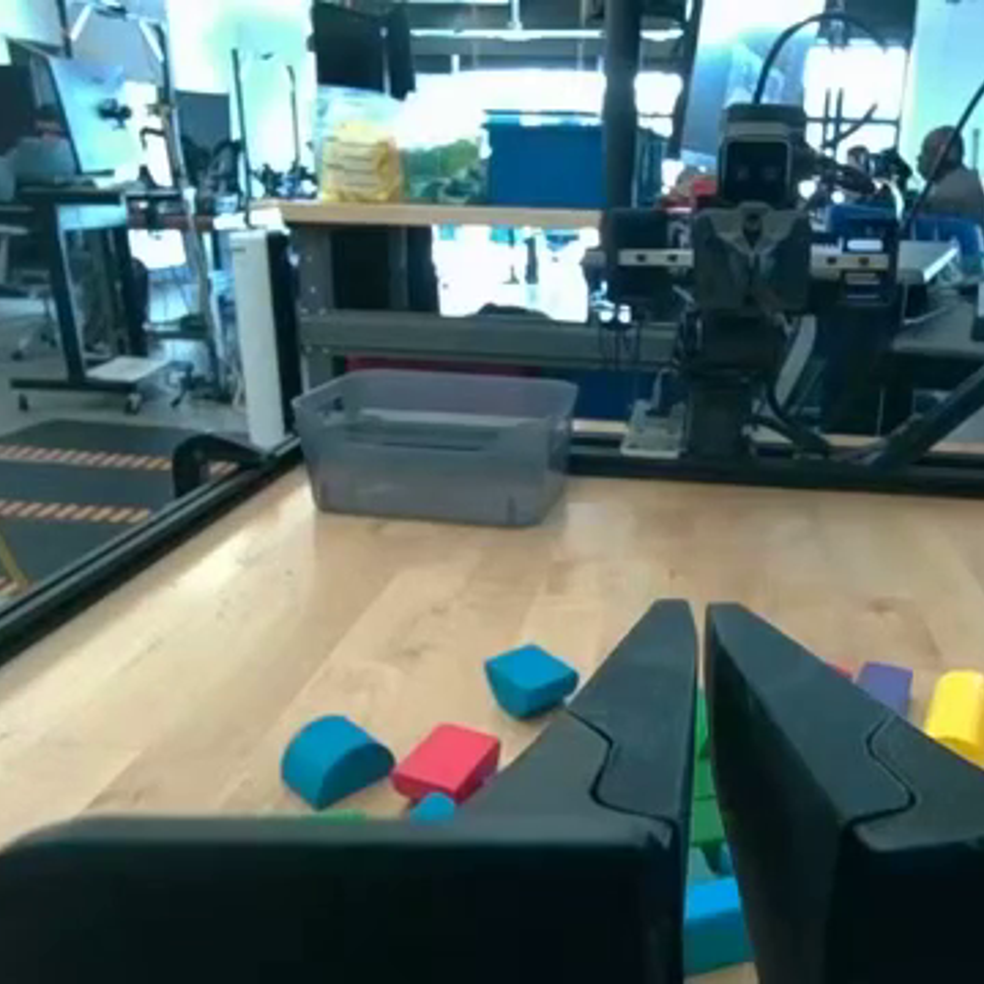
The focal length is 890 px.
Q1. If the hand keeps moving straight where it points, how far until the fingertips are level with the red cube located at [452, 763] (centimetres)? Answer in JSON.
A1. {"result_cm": 20.1}

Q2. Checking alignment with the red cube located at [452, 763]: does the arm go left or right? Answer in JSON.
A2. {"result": "left"}

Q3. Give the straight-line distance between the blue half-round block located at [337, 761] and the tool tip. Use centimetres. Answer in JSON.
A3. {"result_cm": 29.0}

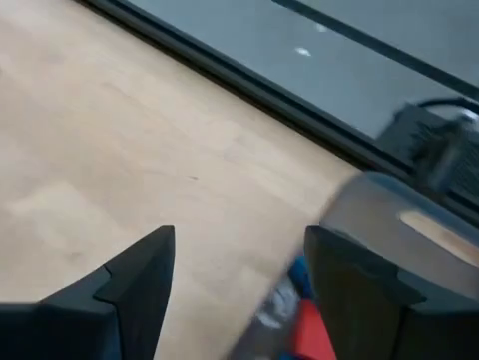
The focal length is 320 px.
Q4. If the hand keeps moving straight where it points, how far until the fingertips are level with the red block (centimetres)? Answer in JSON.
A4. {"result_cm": 6.8}

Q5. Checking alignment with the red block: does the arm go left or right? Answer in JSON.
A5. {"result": "right"}

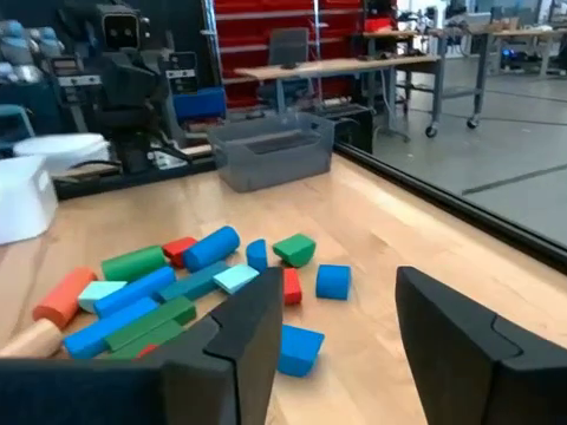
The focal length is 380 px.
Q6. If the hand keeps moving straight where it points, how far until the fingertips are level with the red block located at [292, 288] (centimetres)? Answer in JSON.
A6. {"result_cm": 20.4}

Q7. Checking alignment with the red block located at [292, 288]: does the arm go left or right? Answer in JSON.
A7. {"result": "left"}

